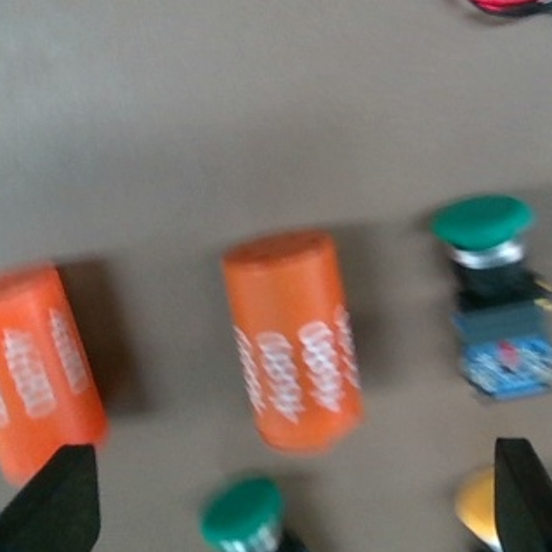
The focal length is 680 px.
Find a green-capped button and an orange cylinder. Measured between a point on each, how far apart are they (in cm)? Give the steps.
Green-capped button: at (485, 221), depth ≈ 25.9 cm
Orange cylinder: at (295, 349), depth ≈ 25.8 cm
Difference across the image ≈ 8.8 cm
Depth difference = 25.9 − 25.8 = 0.1 cm
Straight-line distance = √(difference across the image² + depth difference²) = √(8.8² + 0.1²) = 8.8 cm
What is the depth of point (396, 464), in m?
0.315
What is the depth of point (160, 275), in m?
0.299
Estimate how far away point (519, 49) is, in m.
0.265
